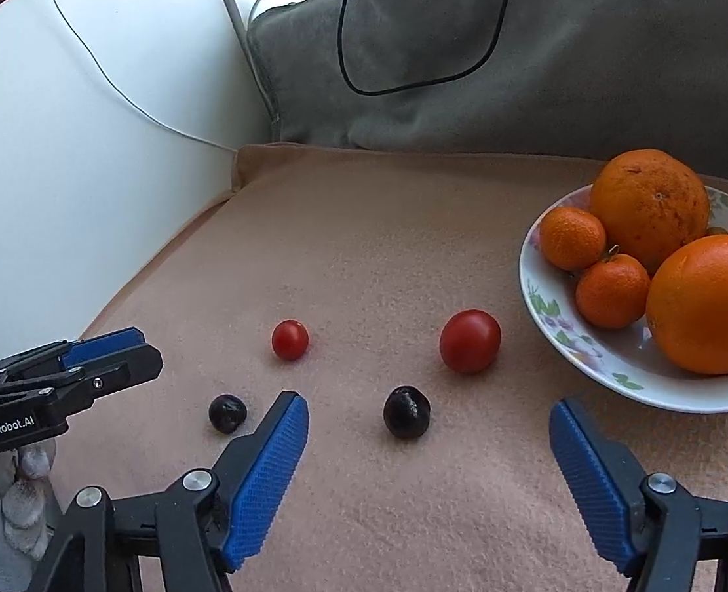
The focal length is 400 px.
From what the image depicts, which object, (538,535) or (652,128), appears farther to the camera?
(652,128)

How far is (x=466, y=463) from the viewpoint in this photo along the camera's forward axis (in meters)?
0.17

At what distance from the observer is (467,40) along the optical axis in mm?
269

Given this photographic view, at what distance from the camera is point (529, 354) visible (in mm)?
197

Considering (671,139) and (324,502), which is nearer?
(324,502)

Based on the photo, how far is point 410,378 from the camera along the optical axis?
0.21 meters

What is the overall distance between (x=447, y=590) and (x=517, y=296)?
167mm

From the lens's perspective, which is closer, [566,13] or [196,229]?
[566,13]

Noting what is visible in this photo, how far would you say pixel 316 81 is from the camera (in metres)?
0.41

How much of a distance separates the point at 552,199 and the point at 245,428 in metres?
0.27

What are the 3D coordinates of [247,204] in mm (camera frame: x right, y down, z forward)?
(-141, -108, 460)

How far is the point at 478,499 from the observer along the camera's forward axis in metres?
0.15

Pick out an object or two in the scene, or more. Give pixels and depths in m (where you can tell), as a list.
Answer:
- black cable (340,45)
- peach blanket (422,537): 0.148 m

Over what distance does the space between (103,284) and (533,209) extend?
45.0 cm

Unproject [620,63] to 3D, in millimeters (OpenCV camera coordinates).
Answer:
(167, -160, 198)

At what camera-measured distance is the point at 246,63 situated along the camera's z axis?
1.504ft

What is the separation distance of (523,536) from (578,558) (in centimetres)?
2.5

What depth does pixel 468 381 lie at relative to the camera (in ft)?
0.66
